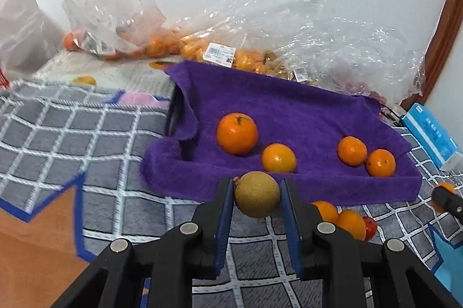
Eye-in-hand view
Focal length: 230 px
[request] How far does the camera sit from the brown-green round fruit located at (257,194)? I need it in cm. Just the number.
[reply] 11
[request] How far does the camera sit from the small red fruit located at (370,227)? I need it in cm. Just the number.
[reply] 19
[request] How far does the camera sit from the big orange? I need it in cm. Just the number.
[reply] 22
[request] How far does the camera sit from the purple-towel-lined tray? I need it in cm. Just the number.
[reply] 38
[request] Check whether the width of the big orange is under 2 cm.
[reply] no
